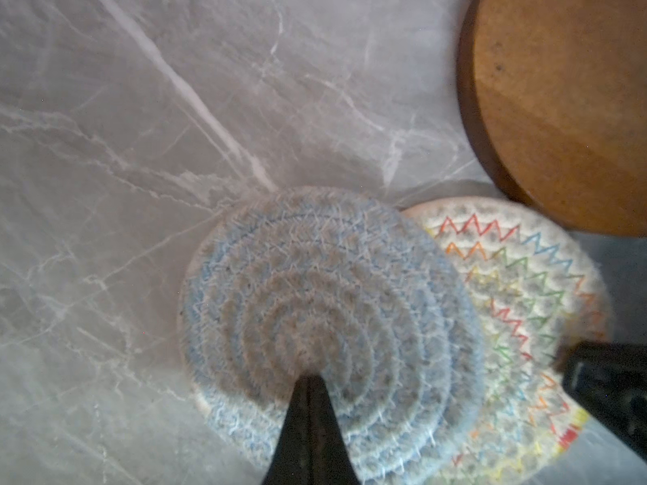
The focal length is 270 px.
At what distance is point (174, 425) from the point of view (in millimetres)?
110

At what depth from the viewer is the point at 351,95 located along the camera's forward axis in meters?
0.097

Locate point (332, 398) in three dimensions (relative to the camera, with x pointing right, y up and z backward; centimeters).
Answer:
(0.3, -4.9, -9.3)

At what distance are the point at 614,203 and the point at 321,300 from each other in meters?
0.099

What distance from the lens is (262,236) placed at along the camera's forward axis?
0.087 meters

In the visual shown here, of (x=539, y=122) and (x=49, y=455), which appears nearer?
(x=539, y=122)

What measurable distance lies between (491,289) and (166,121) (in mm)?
129

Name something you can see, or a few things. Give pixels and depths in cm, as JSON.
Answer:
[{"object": "brown wooden disc", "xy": [587, 113], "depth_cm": 9.0}]

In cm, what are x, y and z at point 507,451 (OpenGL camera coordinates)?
(6.7, -7.1, -10.5)

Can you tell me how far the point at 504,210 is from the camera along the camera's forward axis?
0.094m

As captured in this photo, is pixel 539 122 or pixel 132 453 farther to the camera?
pixel 132 453

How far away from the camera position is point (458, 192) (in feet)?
0.332

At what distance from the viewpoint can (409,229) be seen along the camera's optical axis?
8.7 centimetres

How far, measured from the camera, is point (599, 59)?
0.089 meters

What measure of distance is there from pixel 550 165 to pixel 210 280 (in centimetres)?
11.7

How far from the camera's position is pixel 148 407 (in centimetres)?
10.9

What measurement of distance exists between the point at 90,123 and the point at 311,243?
9.3cm
